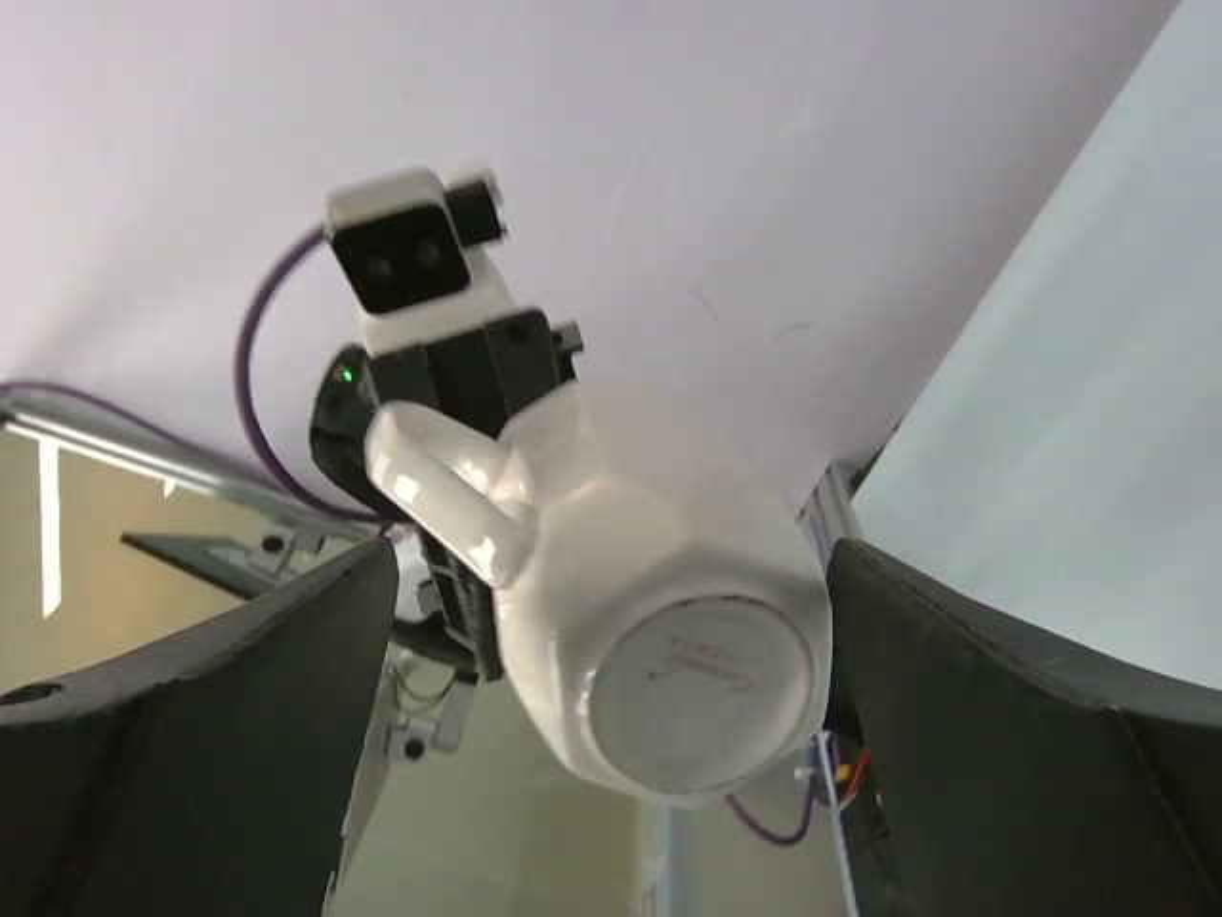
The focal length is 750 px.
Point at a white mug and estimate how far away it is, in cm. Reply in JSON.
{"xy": [663, 610], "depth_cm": 13.8}
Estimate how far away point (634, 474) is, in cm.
16.1
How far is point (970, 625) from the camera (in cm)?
9.5
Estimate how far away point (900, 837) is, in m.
0.113
